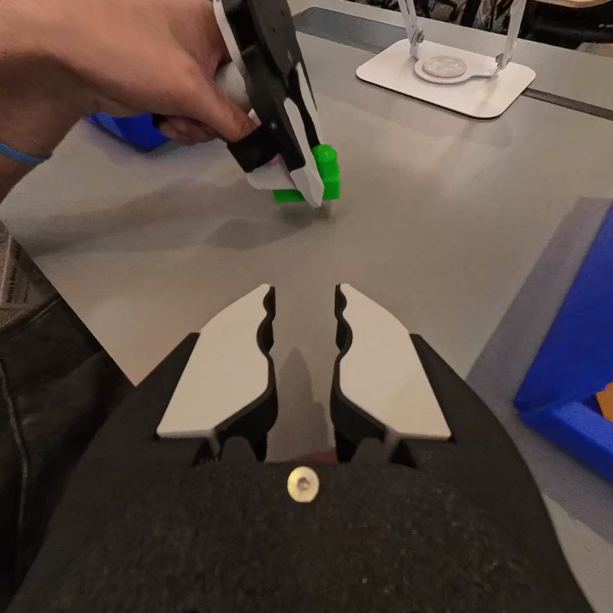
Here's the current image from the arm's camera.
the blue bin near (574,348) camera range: 14.5 cm
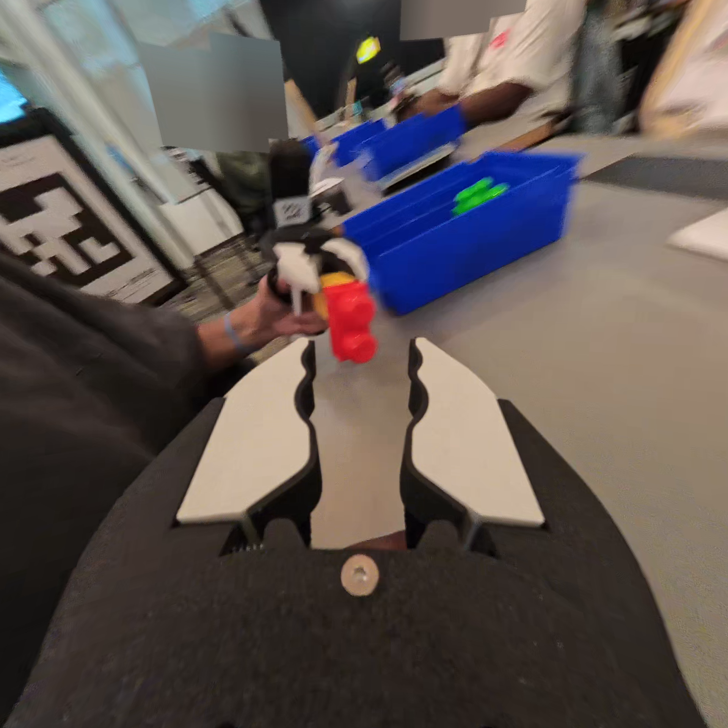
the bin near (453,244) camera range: 39.3 cm
